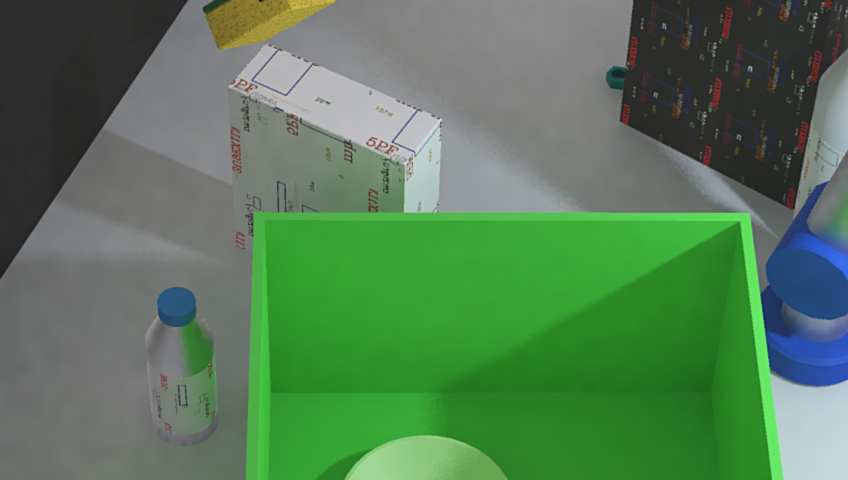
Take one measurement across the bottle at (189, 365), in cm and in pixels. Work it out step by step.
Physical size ~ 5.3 cm
Edges: (147, 368), (214, 364)
Size in pixels = sqrt((214 - 147)**2 + (368 - 364)**2) = 67 px
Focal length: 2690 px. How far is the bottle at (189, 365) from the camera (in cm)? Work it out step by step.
Distance from the camera = focal length * physical size / size in pixels = 2690 * 5.3 / 67 = 212.8 cm
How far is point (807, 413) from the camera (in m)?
2.214
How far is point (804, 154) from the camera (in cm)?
230.5
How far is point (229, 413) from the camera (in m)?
2.201
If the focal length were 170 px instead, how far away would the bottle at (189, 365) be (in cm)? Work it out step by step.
Distance from the camera = focal length * physical size / size in pixels = 170 * 5.3 / 67 = 13.4 cm
